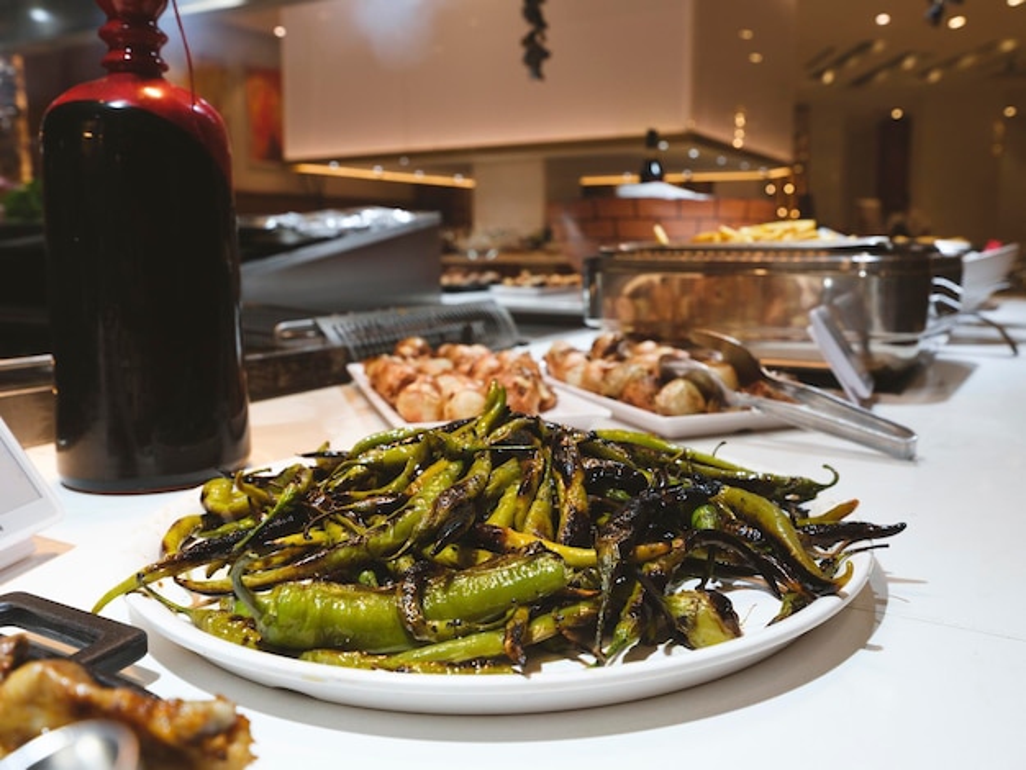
[INFO] longest extent of the green chili pepper at (x=385, y=615): 6.1in
[INFO] length (the white serving plate at (x=487, y=690)): 12.8in
[INFO] the white rectangular plate at (x=674, y=421) camera range: 44.0in
[INFO] object width the serving tong at (x=794, y=398): 1.3in
[INFO] camera range to the green chili pepper at (x=385, y=615): 26.5in
